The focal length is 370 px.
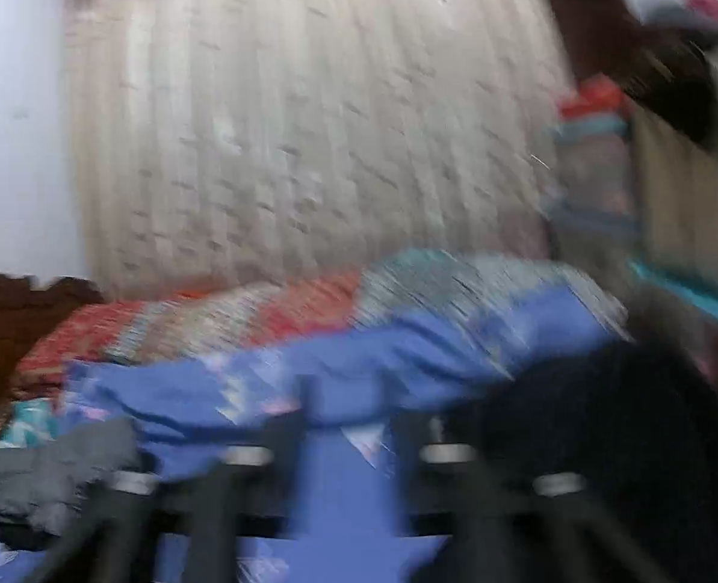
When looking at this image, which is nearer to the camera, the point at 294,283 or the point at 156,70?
the point at 294,283

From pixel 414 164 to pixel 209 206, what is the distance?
0.837 meters

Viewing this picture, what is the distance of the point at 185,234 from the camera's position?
1.429 metres

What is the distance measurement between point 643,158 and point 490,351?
0.612 meters

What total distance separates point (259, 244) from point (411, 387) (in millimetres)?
958

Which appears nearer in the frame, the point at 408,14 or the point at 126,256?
the point at 408,14

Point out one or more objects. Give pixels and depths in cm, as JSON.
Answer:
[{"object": "pale curtain", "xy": [312, 94], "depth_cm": 128.3}, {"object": "navy garment", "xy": [601, 461], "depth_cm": 32.6}]

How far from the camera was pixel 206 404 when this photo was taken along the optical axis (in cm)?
72.9

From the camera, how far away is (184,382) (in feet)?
2.547

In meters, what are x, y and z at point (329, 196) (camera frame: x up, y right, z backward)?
(0.366, -0.112, -1.385)

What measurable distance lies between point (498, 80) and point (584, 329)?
3.527ft

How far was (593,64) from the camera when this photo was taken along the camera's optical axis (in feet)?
4.100

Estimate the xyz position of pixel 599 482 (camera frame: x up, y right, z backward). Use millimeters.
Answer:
(-213, 273, -309)

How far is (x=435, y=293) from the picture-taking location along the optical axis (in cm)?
82.3

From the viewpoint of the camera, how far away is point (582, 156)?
3.361 ft

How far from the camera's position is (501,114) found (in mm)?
1272

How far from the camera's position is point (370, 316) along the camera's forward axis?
0.814 m

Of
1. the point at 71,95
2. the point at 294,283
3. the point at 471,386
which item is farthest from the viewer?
the point at 71,95
